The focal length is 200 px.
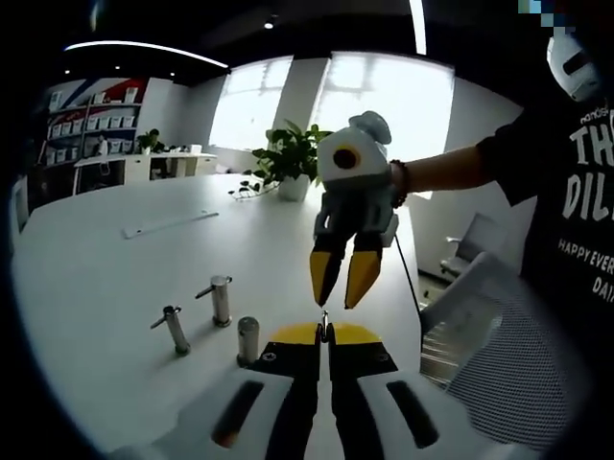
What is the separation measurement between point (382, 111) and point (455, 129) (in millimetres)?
950

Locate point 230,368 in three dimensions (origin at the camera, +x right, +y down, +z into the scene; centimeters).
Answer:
(-9.3, 14.0, 16.2)

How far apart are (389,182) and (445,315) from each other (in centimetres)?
25.9

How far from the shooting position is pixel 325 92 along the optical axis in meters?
2.356

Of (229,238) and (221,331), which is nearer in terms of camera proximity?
(221,331)

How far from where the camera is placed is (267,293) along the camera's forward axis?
0.973 ft

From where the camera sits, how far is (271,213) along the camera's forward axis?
2.200ft

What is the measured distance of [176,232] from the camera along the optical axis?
14.97 inches

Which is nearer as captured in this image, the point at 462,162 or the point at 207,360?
the point at 207,360

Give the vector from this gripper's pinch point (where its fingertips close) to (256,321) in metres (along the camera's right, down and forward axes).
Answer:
(-0.060, 0.020, 0.047)

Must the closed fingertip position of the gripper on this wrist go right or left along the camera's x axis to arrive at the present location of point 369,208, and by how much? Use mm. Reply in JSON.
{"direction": "right", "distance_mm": 45}

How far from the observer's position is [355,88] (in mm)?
2184

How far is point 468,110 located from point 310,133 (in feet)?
7.613

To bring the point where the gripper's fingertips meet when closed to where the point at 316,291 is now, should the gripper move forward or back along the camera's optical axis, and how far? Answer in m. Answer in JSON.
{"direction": "forward", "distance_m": 0.049}

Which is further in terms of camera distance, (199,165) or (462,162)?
(199,165)

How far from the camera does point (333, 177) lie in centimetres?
20.8

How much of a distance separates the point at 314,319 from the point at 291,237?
0.282 m

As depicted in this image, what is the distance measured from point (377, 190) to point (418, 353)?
0.775 feet

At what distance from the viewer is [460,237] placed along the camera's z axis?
2.027 m

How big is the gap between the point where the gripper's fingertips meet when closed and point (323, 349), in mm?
135

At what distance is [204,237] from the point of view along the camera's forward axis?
1.319 feet

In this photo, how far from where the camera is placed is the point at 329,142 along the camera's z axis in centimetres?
18.7

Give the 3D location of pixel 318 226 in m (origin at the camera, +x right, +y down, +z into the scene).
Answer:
(-0.001, -0.007, 0.208)

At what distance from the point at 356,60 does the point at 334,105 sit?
2.714 feet

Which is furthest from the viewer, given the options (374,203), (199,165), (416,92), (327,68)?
(199,165)

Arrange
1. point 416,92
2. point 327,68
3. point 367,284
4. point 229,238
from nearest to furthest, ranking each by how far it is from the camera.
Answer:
point 367,284, point 229,238, point 416,92, point 327,68

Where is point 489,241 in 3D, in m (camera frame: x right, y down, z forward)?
(1.830, 0.079, 1.630)
